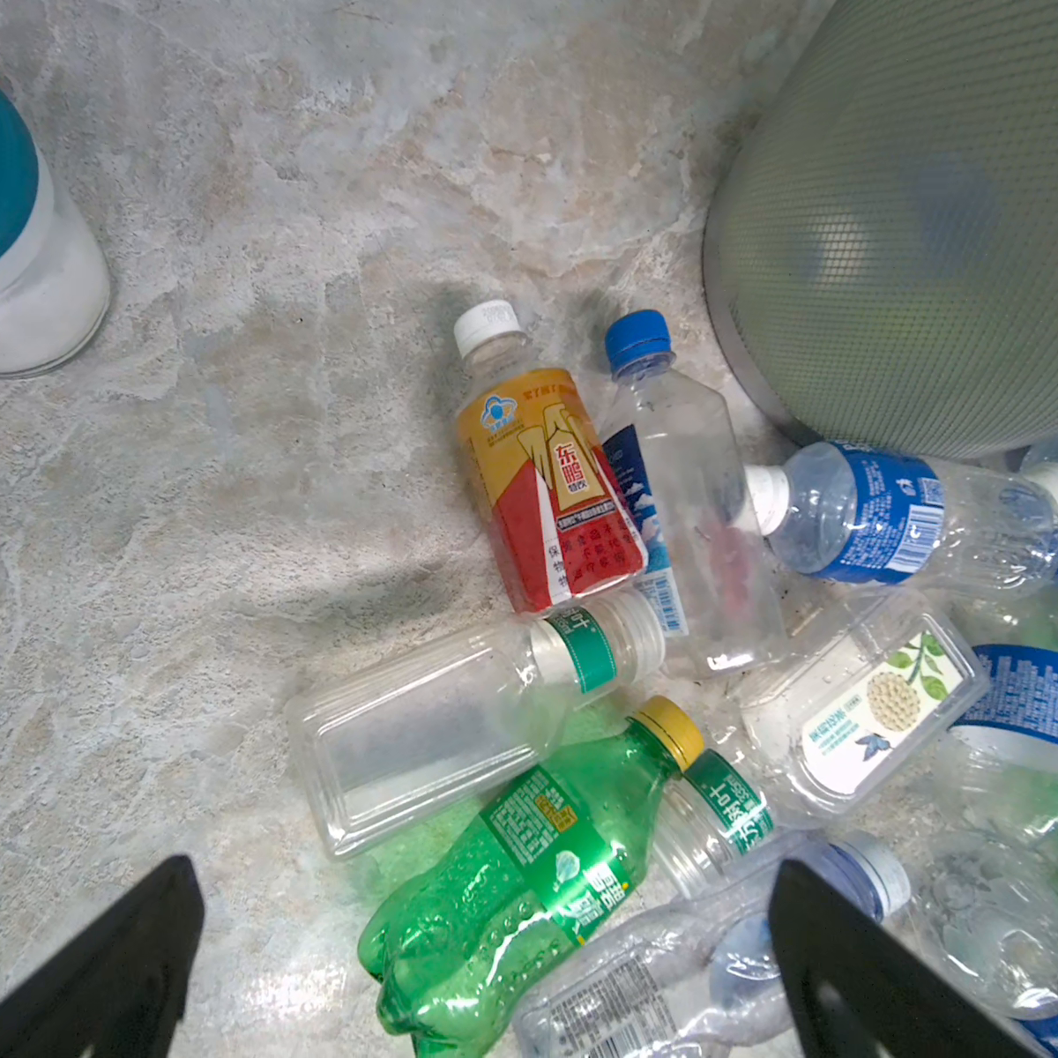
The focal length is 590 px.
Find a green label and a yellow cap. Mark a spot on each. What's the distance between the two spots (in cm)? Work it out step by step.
Green label: at (576, 875), depth ~ 22.2 cm
Yellow cap: at (664, 718), depth ~ 25.7 cm
Offset across the image ~ 6.3 cm
Depth offset = 25.7 - 22.2 = 3.5 cm
Straight-line distance = sqrt(offset across the image**2 + depth offset**2) = sqrt(6.3**2 + 3.5**2) = 7.2 cm
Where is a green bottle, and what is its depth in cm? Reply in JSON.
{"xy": [481, 923], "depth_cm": 22.2}
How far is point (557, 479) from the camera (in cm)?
24.6
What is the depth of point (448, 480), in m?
0.296
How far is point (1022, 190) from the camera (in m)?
0.193
